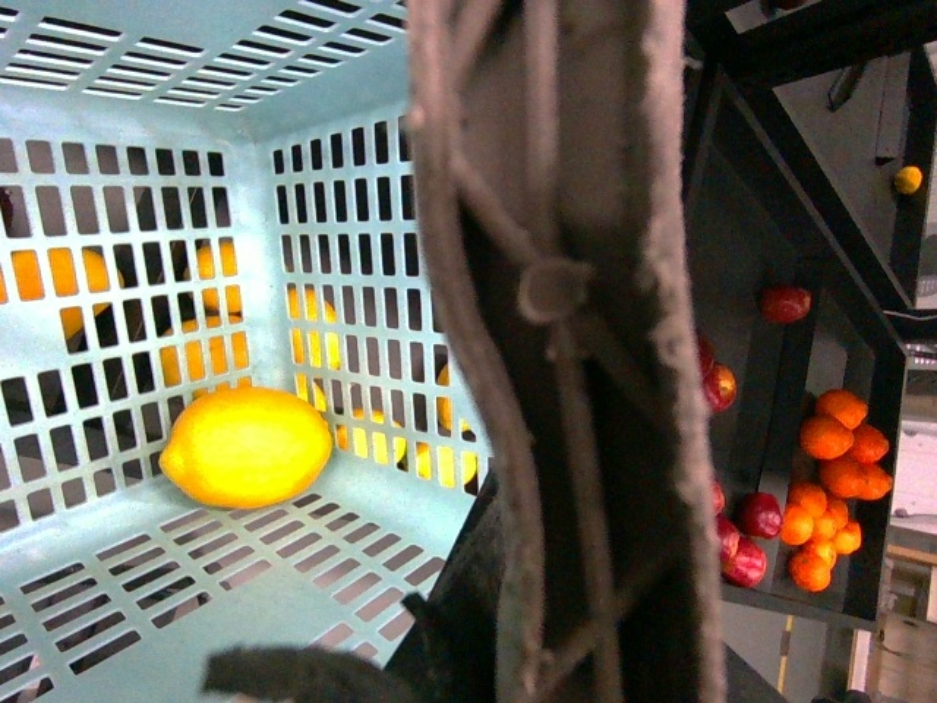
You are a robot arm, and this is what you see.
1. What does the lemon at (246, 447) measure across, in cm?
8.0 cm.
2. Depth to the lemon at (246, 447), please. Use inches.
11.4 in.
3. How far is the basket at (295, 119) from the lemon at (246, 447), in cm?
16.6 cm.
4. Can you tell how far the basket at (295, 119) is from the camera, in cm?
29.2 cm.
